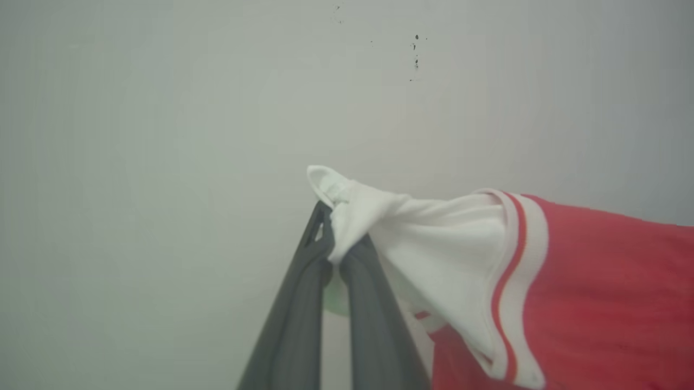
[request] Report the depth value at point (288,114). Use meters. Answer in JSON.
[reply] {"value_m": 0.367}
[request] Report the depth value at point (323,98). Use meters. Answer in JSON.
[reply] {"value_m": 0.368}
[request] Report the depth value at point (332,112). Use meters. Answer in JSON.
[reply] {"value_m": 0.371}
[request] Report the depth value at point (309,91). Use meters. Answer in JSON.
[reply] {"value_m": 0.363}
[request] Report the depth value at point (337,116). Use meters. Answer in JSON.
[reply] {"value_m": 0.372}
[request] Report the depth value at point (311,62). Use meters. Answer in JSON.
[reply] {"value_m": 0.363}
